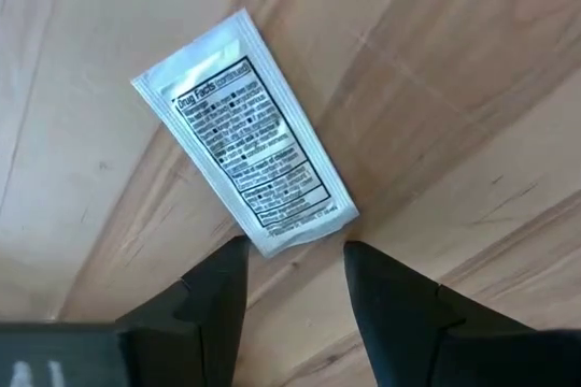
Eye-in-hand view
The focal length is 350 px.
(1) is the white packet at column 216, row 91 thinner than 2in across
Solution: Yes
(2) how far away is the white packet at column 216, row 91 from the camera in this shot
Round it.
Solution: 8cm
